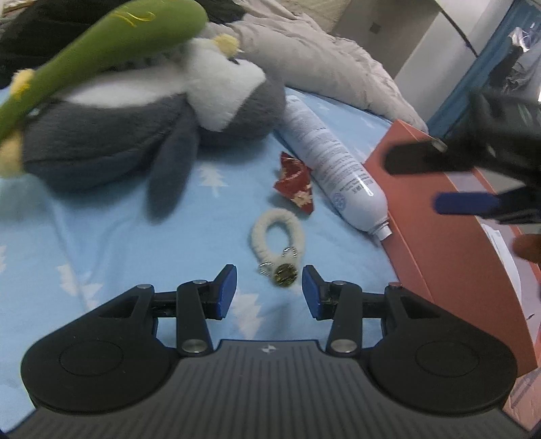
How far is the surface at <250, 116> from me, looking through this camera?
~23.6 centimetres
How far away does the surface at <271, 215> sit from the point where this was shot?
~24.7 centimetres
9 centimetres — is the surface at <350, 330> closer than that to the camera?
Yes
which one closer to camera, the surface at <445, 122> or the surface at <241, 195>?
The surface at <241, 195>
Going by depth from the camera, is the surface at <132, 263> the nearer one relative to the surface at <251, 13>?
Yes
